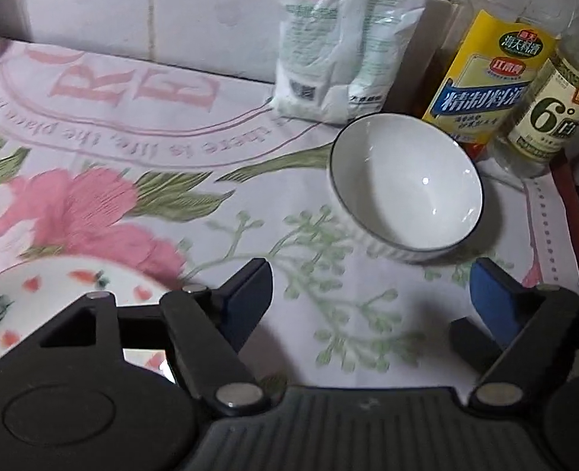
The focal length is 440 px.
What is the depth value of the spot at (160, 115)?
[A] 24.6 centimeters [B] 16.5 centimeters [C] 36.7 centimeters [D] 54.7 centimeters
C

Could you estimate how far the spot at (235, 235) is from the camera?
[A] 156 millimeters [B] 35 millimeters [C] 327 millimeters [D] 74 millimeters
C

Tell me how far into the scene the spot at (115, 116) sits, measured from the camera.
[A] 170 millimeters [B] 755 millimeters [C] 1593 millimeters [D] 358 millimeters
D

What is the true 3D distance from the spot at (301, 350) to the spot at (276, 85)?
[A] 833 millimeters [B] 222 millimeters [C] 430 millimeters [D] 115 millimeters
B

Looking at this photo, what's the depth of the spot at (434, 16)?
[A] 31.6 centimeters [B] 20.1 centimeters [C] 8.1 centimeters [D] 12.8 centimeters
A

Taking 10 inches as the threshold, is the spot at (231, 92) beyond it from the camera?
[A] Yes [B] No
A

